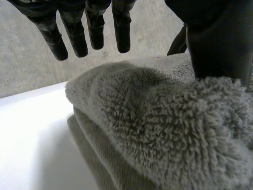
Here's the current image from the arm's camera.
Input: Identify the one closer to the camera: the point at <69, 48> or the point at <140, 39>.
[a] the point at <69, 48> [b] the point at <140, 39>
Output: [a]
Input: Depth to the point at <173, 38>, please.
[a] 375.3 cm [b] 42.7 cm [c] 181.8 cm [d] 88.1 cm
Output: [d]
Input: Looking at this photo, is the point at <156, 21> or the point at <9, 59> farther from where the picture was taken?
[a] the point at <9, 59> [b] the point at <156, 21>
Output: [b]
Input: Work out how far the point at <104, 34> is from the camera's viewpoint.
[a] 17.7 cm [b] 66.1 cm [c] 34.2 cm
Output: [b]
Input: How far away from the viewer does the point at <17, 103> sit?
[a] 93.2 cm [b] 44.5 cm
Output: [b]
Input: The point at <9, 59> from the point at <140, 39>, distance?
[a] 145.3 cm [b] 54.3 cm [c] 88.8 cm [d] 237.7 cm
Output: [b]
